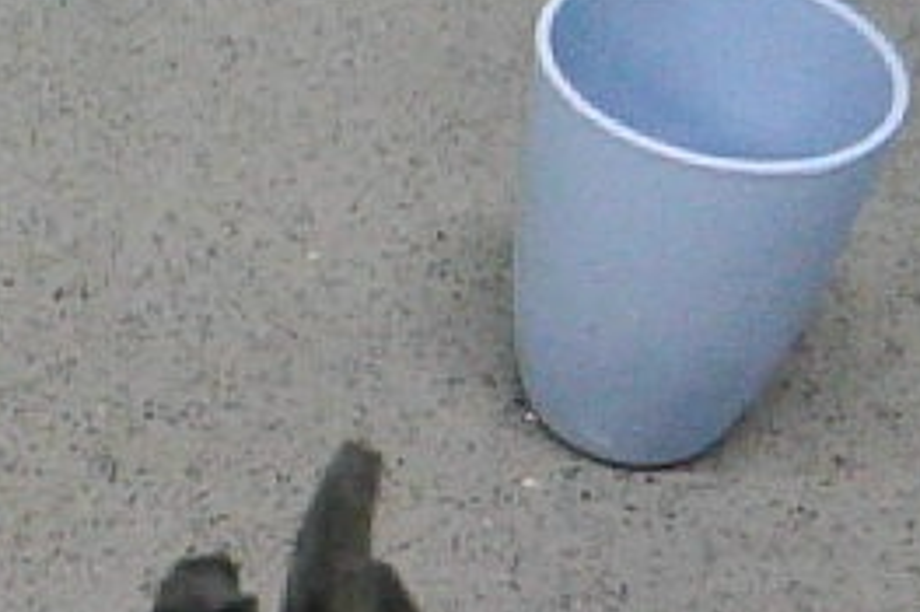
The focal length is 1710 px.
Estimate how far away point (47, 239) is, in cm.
46.7
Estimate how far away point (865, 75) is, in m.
0.376
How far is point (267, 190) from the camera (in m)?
0.489
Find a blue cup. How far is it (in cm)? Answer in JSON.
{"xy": [722, 106], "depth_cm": 41.2}
